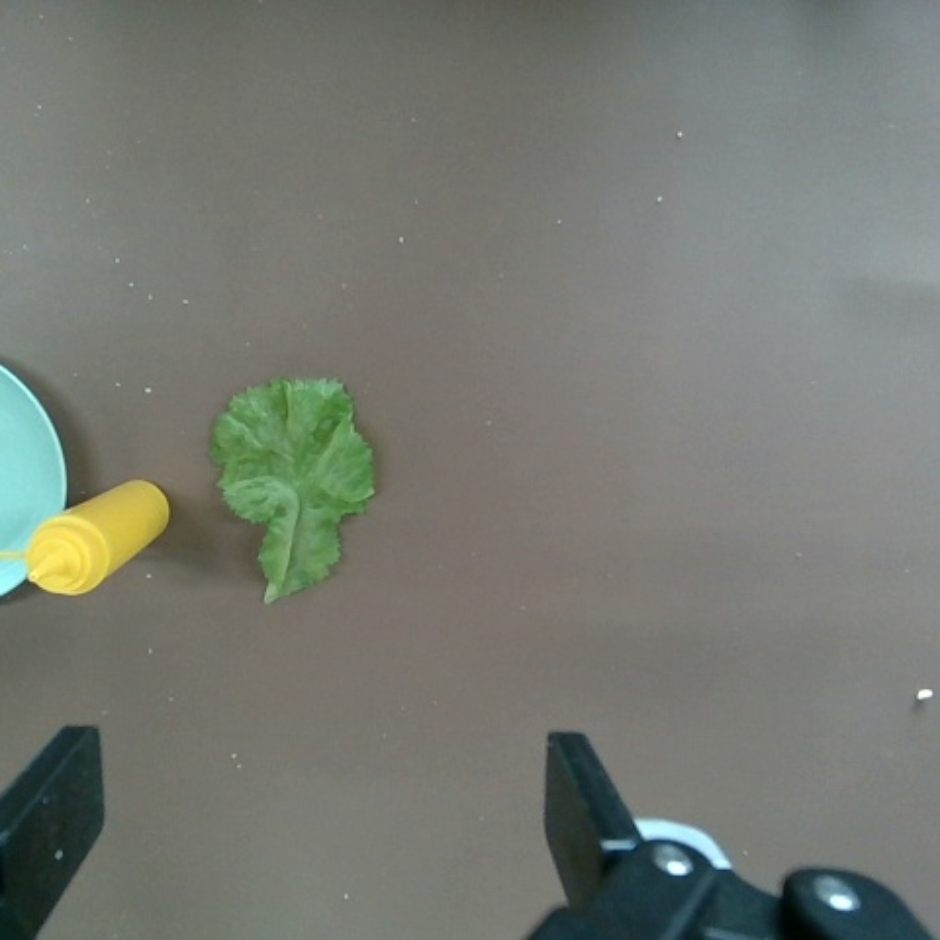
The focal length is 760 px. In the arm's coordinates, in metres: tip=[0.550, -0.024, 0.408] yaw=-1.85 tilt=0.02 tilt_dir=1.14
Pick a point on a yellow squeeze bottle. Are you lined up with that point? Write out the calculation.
Yellow squeeze bottle: pixel (77, 547)
Spot straight below the gripper: (375, 491)
Error right in the image ≈ -0.165 m
Error up in the image ≈ -0.010 m
Image right, in the arm's axes = (cos(yaw), sin(yaw)) = (cos(-1.85), sin(-1.85)) = (-0.276, -0.961)
Image up, in the arm's axes = (-sin(yaw), cos(yaw)) = (0.961, -0.276)
Move = error right × image right + error up × image up = -0.165 × (-0.276, -0.961) + (-0.010) × (0.961, -0.276) = (0.036, 0.161) m
Target = tip + move = (0.550, -0.024) + (0.036, 0.161) = (0.586, 0.137) m
Length of the move = √(0.036² + 0.161²) = 0.165 m
Lined up (within 0.02 m)? 0.165 ≥ 0.02, so no
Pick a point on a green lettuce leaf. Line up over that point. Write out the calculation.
Green lettuce leaf: pixel (290, 455)
Spot straight below the gripper: (375, 491)
Error right in the image ≈ -0.061 m
Error up in the image ≈ 0.029 m
Image right, in the arm's axes = (cos(yaw), sin(yaw)) = (cos(-1.85), sin(-1.85)) = (-0.276, -0.961)
Image up, in the arm's axes = (-sin(yaw), cos(yaw)) = (0.961, -0.276)
Move = error right × image right + error up × image up = -0.061 × (-0.276, -0.961) + 0.029 × (0.961, -0.276) = (0.045, 0.051) m
Target = tip + move = (0.550, -0.024) + (0.045, 0.051) = (0.595, 0.027) m
Length of the move = √(0.045² + 0.051²) = 0.068 m
Lined up before moving (within 0.02 m)? 0.068 ≥ 0.02, so no
